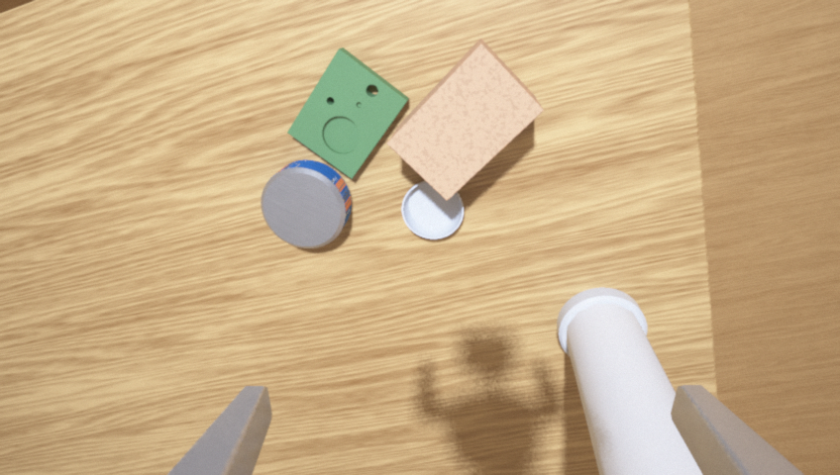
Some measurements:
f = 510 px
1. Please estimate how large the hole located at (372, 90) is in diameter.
1.1 cm
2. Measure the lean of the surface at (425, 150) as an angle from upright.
90°
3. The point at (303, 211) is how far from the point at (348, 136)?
8.5 cm
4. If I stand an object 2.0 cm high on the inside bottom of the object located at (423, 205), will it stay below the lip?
nope
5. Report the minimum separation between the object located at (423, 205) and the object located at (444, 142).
0.7 cm
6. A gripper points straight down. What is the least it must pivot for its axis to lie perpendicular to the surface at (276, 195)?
0°
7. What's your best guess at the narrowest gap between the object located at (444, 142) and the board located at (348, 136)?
0.7 cm
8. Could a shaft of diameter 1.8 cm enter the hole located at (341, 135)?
yep
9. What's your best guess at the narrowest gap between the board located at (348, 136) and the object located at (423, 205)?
5.1 cm
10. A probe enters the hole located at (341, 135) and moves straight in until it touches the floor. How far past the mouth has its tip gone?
0.5 cm
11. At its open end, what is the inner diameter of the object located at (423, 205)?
5.8 cm
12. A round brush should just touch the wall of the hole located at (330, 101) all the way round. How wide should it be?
0.7 cm
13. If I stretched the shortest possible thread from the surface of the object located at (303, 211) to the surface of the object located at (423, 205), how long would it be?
5.3 cm
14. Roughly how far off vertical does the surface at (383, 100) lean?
90°
